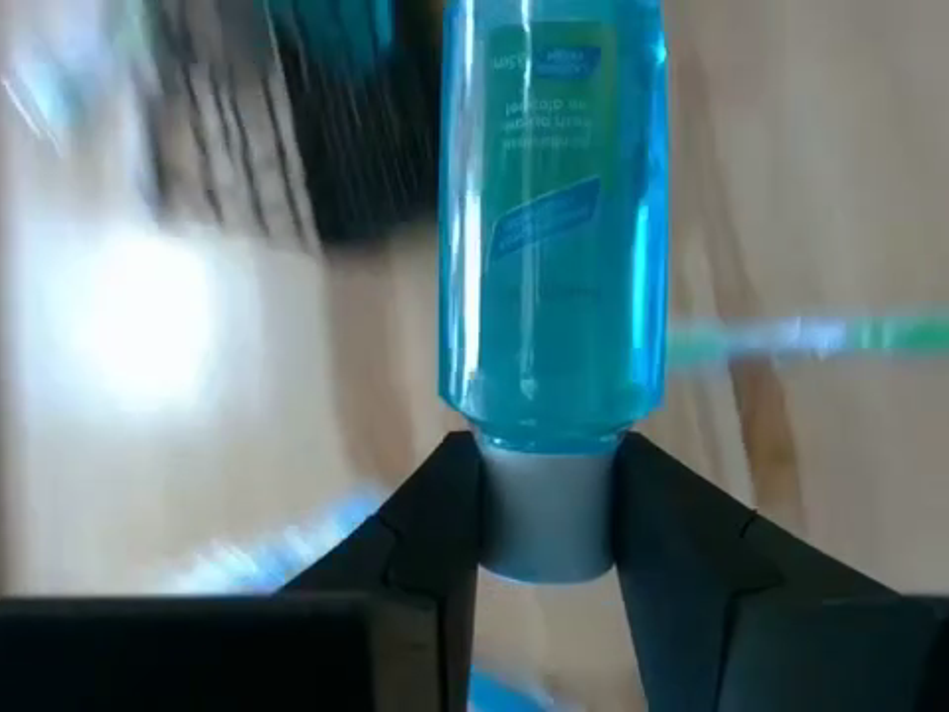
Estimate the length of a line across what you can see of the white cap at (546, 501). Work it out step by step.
Physical size ≈ 1.9 cm
Endpoints: (546, 455), (546, 582)
Size in the image = 582 - 455 = 127 px
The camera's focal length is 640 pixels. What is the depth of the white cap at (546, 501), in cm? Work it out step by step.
Distance from the camera = focal length × physical size / size in the image = 640 × 1.9 / 127 = 9.6 cm
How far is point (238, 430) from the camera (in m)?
0.333
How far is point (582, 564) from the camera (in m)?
0.094
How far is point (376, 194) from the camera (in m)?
0.289
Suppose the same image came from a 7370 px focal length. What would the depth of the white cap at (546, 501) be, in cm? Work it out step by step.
Distance from the camera = focal length × physical size / size in the image = 7370 × 1.9 / 127 = 110.3 cm
